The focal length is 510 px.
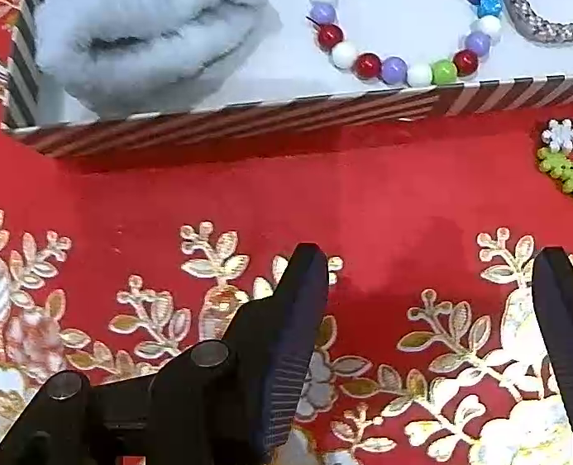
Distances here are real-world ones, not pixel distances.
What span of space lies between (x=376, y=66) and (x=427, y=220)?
5.6cm

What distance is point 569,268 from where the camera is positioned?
98 mm

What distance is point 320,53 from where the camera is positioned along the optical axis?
177 mm

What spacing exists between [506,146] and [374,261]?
63 millimetres

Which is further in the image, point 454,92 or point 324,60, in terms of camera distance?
point 324,60

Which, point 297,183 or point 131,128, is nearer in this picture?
point 131,128

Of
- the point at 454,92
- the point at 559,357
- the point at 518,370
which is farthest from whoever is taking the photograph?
the point at 518,370

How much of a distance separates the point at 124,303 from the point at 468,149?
136mm

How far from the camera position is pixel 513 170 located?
16.7cm

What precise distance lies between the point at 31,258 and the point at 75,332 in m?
0.03

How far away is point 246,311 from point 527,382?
11.3cm

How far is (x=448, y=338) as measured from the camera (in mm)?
165

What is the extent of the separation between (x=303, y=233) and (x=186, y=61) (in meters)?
0.07

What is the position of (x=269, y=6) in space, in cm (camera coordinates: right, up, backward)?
(-0.9, 8.5, -18.1)

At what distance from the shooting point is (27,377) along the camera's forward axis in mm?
182

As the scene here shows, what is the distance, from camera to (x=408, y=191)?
0.17 m

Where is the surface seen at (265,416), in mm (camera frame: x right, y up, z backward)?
(-5, -30, -80)

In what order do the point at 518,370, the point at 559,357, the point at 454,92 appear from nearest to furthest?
the point at 559,357 < the point at 454,92 < the point at 518,370

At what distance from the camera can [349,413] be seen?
16.7 centimetres

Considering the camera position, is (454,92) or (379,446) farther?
(379,446)

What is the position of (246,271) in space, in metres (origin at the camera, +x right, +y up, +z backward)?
(-0.014, -0.013, -0.175)

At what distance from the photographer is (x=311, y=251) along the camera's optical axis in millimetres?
119

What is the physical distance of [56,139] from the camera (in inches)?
6.31
